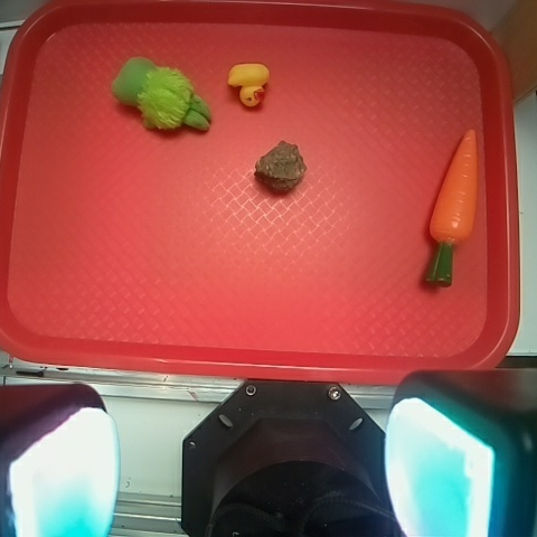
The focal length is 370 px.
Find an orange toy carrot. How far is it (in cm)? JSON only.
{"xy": [453, 204], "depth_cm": 26.1}
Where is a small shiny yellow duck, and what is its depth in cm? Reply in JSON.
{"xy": [250, 84], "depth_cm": 27.9}
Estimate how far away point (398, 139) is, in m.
0.288
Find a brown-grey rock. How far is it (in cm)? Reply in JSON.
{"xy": [280, 167], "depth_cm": 26.8}
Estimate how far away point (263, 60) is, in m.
0.293
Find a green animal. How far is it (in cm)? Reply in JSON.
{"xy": [160, 94], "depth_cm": 27.2}
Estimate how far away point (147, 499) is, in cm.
28.7
